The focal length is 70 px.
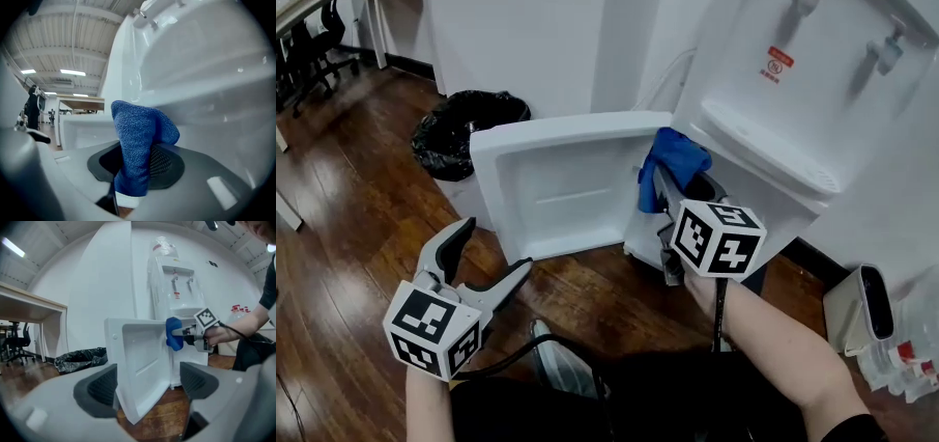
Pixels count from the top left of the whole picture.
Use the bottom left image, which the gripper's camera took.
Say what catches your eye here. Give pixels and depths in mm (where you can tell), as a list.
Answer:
- cloth [175,343]: 293 mm
- door [138,361]

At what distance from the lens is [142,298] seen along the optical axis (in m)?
0.629

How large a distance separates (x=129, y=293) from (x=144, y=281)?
1.247 ft

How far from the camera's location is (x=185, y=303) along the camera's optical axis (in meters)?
0.359

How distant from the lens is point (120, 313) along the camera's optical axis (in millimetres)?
401

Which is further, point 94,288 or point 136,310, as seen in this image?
point 136,310

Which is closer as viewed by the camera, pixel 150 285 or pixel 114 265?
pixel 114 265

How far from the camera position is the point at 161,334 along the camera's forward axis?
1.128 feet

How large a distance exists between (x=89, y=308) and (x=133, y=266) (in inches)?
25.85

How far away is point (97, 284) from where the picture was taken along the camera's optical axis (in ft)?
1.394

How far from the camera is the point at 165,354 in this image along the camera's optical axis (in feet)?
1.141

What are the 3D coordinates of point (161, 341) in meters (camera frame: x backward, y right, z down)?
(-0.345, 0.116, 0.051)

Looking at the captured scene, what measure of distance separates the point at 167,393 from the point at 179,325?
0.367 m

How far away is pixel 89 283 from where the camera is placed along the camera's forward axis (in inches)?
17.01

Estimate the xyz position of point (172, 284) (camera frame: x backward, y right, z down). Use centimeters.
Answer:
(-36.3, 20.2, -28.7)

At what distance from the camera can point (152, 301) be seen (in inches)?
24.59

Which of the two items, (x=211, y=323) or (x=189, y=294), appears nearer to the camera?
(x=211, y=323)

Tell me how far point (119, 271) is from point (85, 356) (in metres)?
0.580
